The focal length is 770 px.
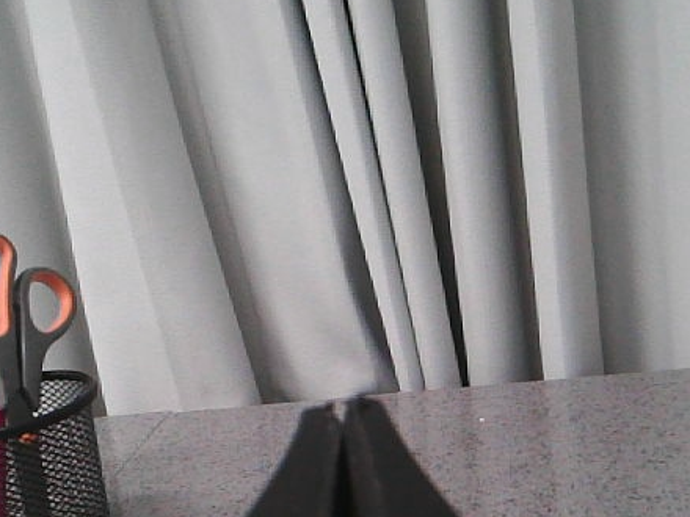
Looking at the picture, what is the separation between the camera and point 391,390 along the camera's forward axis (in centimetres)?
64.5

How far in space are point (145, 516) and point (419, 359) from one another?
0.819 feet

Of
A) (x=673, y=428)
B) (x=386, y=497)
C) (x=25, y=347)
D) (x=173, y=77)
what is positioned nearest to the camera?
(x=386, y=497)

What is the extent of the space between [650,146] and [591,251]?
3.53 inches

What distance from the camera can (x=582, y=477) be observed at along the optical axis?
44.3 centimetres

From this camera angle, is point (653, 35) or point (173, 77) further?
point (173, 77)

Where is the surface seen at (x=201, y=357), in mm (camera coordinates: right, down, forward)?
(-115, 80, 618)

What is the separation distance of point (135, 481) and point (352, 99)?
1.021ft

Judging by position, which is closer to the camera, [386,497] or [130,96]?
[386,497]

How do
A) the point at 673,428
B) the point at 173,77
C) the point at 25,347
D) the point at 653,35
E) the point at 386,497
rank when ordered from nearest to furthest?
the point at 386,497, the point at 25,347, the point at 673,428, the point at 653,35, the point at 173,77

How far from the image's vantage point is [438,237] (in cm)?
61.5

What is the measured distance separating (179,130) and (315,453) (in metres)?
0.543

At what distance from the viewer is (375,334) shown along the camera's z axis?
0.636 m

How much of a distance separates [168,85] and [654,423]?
429mm

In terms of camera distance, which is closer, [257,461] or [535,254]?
[257,461]

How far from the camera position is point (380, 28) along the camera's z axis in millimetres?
568

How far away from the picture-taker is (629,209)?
0.603m

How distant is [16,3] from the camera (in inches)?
23.71

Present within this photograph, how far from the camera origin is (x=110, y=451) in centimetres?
55.8

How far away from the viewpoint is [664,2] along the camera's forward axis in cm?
55.5

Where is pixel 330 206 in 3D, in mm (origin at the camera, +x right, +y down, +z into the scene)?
(-12, -42, 614)

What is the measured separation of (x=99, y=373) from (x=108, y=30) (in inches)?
10.83

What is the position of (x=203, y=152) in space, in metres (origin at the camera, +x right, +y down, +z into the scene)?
(-0.116, -0.087, 0.628)
